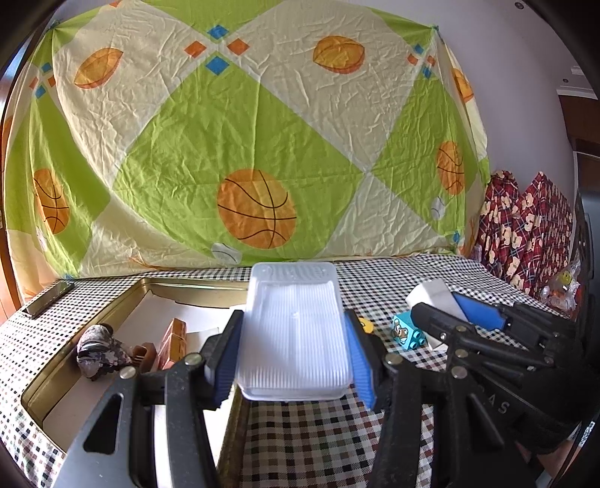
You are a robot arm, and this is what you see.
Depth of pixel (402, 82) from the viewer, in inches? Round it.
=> Depth: 16in.
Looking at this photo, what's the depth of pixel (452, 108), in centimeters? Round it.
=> Roughly 46cm.
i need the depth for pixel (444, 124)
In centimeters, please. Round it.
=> The depth is 47cm.
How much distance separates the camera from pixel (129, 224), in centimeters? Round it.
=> Roughly 39cm from the viewpoint.
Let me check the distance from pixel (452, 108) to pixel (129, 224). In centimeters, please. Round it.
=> Roughly 92cm.
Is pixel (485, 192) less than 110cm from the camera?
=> Yes.
